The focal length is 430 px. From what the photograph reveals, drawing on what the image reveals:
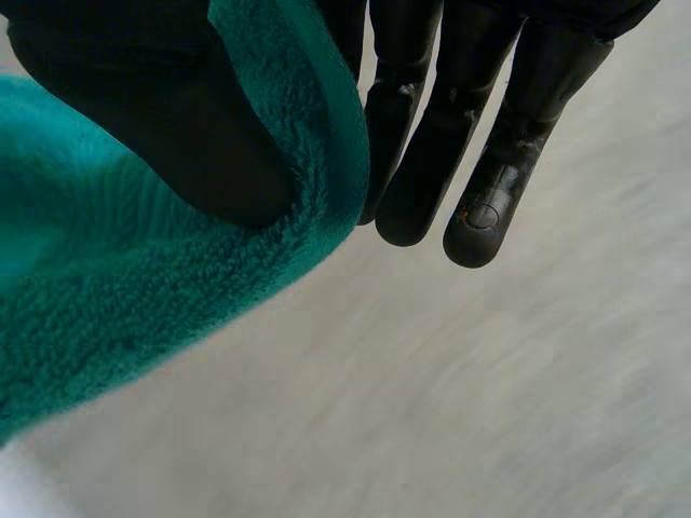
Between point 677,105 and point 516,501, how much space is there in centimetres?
53.2

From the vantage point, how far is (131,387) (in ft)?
1.787

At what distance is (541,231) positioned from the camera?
525 millimetres

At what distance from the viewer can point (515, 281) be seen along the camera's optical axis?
53.3cm

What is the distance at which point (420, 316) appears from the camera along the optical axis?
549mm

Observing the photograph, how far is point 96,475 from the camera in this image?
1.754 ft

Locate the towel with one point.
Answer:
[87, 313]

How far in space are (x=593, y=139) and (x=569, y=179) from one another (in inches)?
2.23

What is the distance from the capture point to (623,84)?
0.517 metres

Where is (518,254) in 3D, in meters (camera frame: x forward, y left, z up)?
(0.528, -0.220, 0.002)

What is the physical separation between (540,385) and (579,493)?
145 millimetres

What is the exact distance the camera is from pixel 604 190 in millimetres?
519

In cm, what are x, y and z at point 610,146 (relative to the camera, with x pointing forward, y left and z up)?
(51.8, -33.0, 13.4)

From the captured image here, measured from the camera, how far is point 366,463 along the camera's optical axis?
0.542 metres

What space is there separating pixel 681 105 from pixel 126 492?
84.6cm
